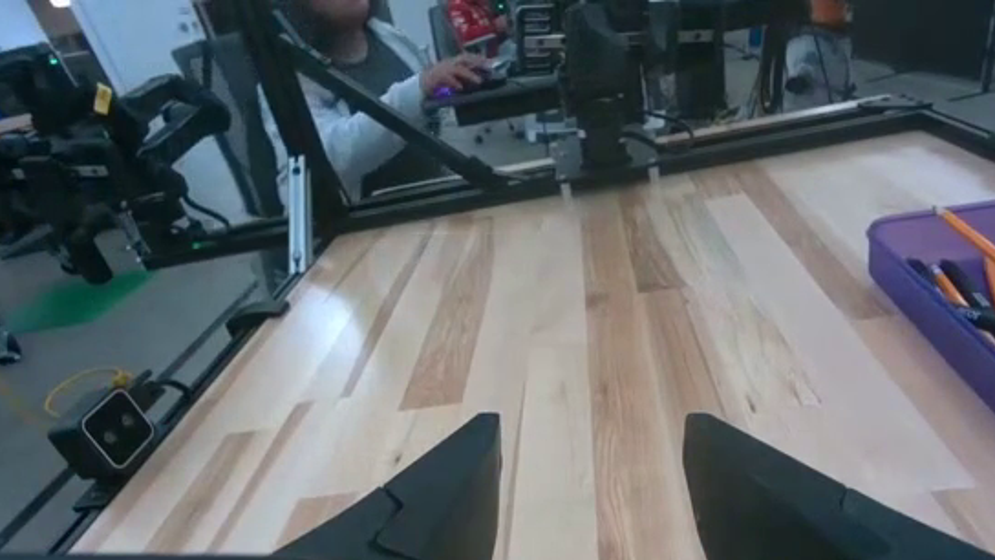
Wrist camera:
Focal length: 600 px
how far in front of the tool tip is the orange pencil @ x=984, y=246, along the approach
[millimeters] 277 millimeters.
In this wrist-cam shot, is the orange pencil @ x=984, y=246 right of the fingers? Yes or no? Yes.
